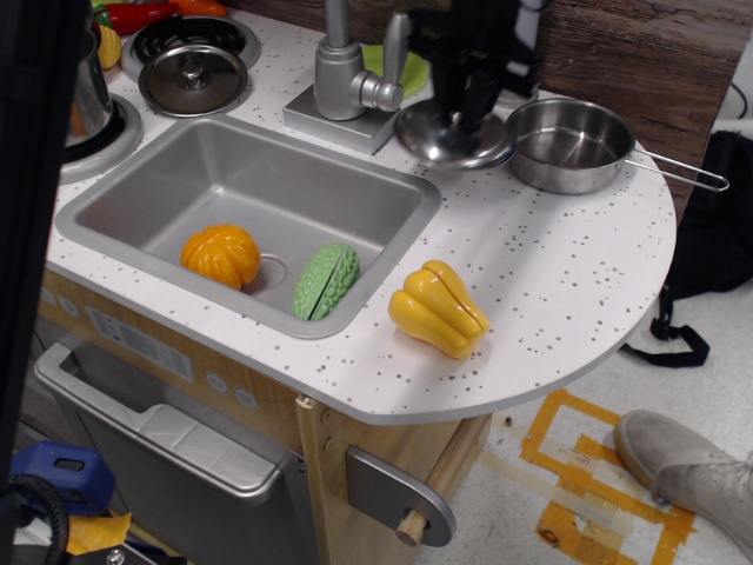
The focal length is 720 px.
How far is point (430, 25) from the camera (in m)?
0.489
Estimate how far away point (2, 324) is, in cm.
18.1
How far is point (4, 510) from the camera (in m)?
0.199
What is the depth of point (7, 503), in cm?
20.1
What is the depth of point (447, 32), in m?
0.484
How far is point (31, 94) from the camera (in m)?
0.167
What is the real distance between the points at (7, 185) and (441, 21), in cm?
38.2
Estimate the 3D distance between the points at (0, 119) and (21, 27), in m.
0.021
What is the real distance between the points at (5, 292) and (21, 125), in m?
0.042
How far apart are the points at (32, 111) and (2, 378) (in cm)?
7.0
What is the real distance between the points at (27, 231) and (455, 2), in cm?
35.5
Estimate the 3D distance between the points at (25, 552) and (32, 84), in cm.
18.7
